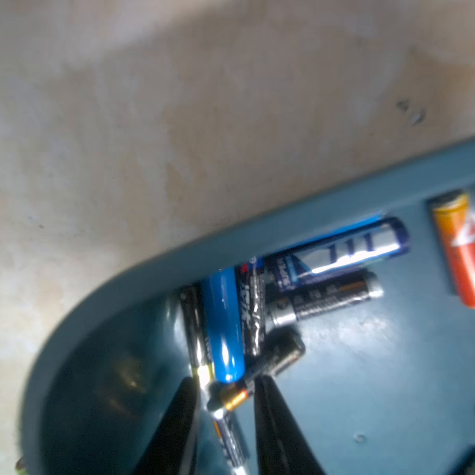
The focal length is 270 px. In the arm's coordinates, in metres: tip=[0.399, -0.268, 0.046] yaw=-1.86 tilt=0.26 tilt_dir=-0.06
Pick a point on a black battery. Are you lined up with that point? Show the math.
Black battery: pixel (278, 358)
Where the gripper would land: (234, 371)
Offset right in the image ≈ 0.018 m
Offset up in the image ≈ 0.000 m
Image right, in the arm's axes = (cos(yaw), sin(yaw)) = (cos(-1.86), sin(-1.86)) = (-0.285, -0.958)
Image up, in the arm's axes = (-sin(yaw), cos(yaw)) = (0.958, -0.285)
Move = offset right * image right + offset up * image up = 0.018 * (-0.285, -0.958) + 0.000 * (0.958, -0.285) = (-0.005, -0.017) m
Goal = tip + move = (0.399, -0.268) + (-0.005, -0.017) = (0.394, -0.285) m
Distance to move = sqrt((-0.005)^2 + (-0.017)^2) = 0.018 m
Lined up (within 0.02 m)? 0.018 < 0.02, so yes
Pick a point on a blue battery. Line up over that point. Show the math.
Blue battery: pixel (224, 324)
Where the gripper would land: (234, 371)
Offset right in the image ≈ -0.004 m
Offset up in the image ≈ 0.018 m
Image right, in the arm's axes = (cos(yaw), sin(yaw)) = (cos(-1.86), sin(-1.86)) = (-0.285, -0.958)
Image up, in the arm's axes = (-sin(yaw), cos(yaw)) = (0.958, -0.285)
Move = offset right * image right + offset up * image up = -0.004 * (-0.285, -0.958) + 0.018 * (0.958, -0.285) = (0.018, -0.001) m
Goal = tip + move = (0.399, -0.268) + (0.018, -0.001) = (0.417, -0.269) m
Distance to move = sqrt(0.018^2 + (-0.001)^2) = 0.018 m
Lined up before the move (within 0.02 m)? 0.018 < 0.02, so yes
